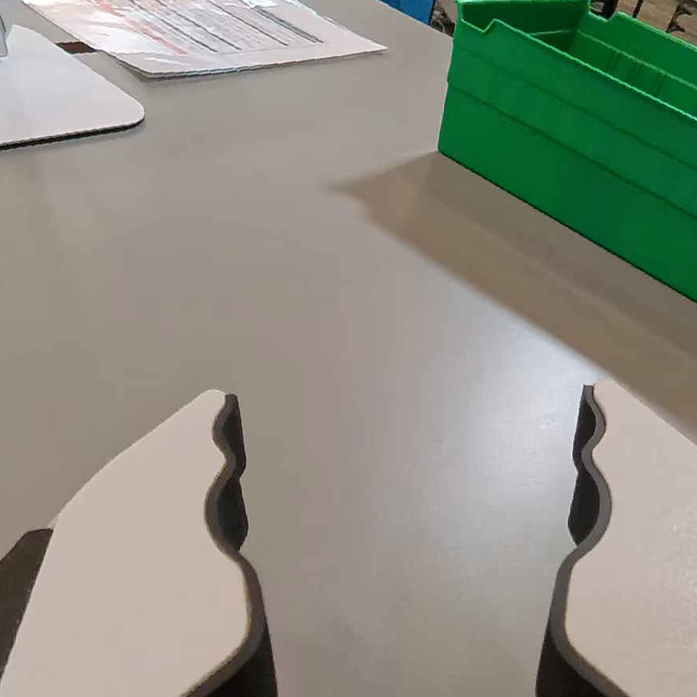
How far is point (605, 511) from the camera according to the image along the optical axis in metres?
0.085

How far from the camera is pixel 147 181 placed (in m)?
0.409

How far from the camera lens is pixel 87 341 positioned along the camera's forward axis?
29.3 cm

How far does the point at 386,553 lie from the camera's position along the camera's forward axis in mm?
230

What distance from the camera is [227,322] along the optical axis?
1.053ft

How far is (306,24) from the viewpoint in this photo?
709 mm

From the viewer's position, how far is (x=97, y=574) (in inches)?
3.25

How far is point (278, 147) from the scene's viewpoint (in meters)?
0.480
